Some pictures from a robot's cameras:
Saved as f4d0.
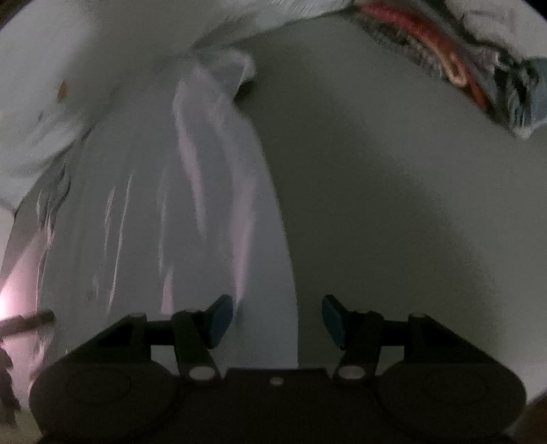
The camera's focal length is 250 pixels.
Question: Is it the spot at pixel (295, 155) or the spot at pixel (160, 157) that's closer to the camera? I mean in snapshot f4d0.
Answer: the spot at pixel (295, 155)

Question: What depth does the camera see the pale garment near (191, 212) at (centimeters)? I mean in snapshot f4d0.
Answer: 21.9 cm

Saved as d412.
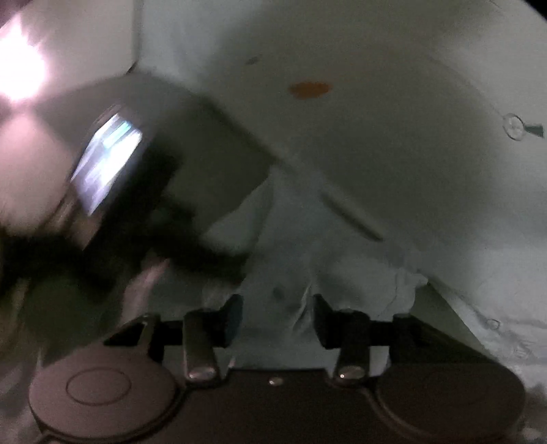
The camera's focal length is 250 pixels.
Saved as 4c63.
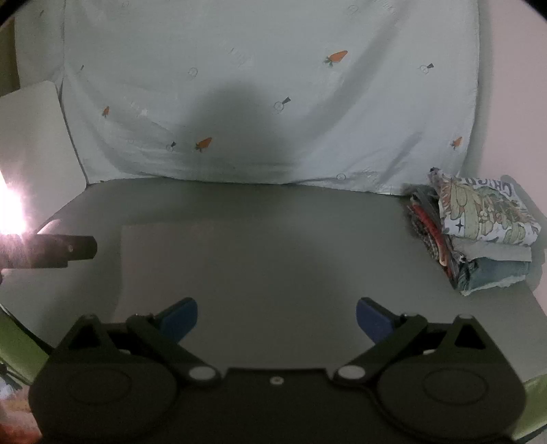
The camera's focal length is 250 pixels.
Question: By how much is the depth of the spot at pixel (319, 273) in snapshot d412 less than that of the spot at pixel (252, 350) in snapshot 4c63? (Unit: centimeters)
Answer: 5.0 cm

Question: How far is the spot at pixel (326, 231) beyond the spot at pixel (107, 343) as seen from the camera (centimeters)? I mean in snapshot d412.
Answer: 27.9 cm

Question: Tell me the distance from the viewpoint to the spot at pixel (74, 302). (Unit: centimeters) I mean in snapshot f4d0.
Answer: 22.5 cm

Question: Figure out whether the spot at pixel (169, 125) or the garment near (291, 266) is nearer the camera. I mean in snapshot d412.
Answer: the garment near (291, 266)

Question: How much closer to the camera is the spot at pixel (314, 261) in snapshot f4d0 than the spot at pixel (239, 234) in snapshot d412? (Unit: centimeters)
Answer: 15.2 cm

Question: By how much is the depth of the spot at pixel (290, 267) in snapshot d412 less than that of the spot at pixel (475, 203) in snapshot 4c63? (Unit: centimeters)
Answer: 10.6 cm

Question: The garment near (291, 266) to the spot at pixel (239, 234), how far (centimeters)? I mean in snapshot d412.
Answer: 7.6 cm

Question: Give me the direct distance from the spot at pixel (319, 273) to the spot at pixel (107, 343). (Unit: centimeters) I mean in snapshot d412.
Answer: 26.9 cm

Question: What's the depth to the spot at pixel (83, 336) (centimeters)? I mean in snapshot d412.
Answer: 19.1 cm

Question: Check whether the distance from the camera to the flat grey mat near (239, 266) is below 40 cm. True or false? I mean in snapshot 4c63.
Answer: false

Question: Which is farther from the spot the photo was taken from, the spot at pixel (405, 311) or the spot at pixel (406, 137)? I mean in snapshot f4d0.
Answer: the spot at pixel (406, 137)

